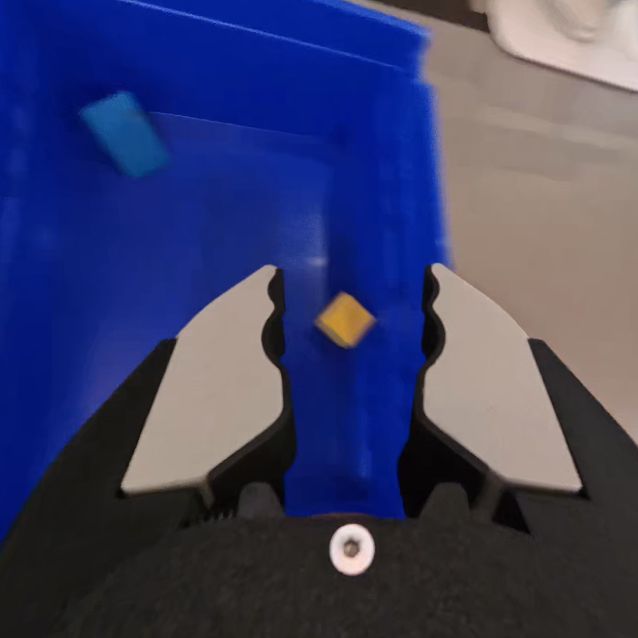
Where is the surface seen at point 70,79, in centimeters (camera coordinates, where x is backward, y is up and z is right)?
(-22.6, 14.4, -14.5)

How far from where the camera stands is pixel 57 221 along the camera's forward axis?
0.732 feet

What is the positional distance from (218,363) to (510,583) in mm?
67

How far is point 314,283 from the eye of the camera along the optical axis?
10.39 inches

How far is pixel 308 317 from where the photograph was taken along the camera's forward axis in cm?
26.0

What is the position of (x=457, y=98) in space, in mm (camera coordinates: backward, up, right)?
(-313, 207, 130)

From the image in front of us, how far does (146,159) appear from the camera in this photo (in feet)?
0.785

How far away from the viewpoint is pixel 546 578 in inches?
1.80

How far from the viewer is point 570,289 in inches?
12.39

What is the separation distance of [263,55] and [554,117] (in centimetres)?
30.9

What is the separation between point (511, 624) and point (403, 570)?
0.043 feet

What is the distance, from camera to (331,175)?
27.5 centimetres

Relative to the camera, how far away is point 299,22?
0.613ft

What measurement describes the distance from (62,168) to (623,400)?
469 millimetres

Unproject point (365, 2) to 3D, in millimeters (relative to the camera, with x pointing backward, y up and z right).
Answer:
(-302, 283, 42)

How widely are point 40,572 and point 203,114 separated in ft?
0.883

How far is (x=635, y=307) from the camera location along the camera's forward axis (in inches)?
12.99
